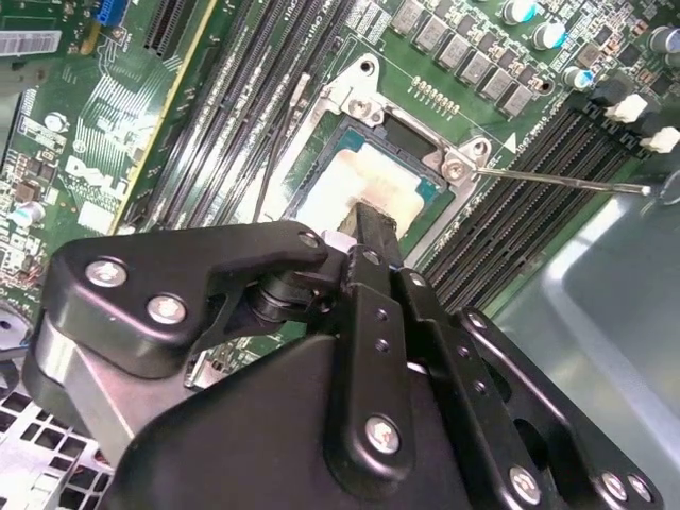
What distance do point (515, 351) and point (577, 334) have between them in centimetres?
7.4

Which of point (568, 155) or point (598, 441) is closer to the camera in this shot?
point (598, 441)

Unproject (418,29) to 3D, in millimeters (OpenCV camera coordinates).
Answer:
(29, -81, 152)

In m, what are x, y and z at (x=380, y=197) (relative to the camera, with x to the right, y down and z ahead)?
(0.018, -0.023, 0.175)

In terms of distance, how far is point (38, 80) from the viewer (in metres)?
0.136

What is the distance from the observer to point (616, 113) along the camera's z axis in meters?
0.153

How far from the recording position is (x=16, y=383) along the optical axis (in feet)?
0.728

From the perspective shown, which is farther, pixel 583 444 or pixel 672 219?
pixel 672 219

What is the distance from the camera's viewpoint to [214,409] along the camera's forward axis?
0.199 feet

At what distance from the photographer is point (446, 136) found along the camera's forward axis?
0.171 metres

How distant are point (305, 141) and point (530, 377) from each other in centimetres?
11.8

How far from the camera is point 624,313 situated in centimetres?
15.8

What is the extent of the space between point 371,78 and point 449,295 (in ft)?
0.352

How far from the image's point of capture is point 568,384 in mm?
160

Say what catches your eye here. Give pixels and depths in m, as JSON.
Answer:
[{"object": "thin metal lever", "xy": [563, 182], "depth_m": 0.175}, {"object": "cpu", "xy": [356, 179], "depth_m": 0.171}]

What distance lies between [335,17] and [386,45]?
0.021m

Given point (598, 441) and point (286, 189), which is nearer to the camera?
point (598, 441)

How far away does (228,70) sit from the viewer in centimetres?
15.7
